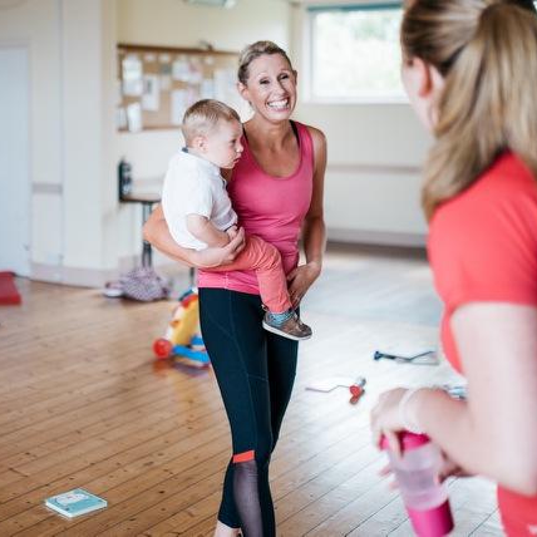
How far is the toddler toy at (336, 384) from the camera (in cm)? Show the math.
Opposite edges: (304, 389), (365, 388)
Physical span ≈ 32.0 cm
Span in the image = √((365 − 304)² + (389 − 388)²) = 61 px
Focal length ≈ 970 px
Depth = focal length × physical span ÷ span in the image = 970 × 32.0 ÷ 61 = 508.9 cm
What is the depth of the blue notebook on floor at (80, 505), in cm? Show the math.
Opposite edges: (44, 501), (107, 505)
Physical span ≈ 22.7 cm
Span in the image = √((107 − 44)² + (505 − 501)²) = 63 px
Depth = focal length × physical span ÷ span in the image = 970 × 22.7 ÷ 63 = 349.5 cm
